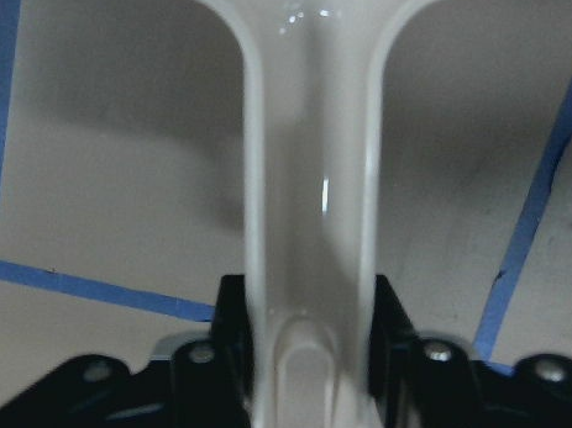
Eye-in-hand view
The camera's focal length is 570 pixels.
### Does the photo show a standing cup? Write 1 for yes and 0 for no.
0

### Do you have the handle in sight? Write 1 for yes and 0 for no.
1

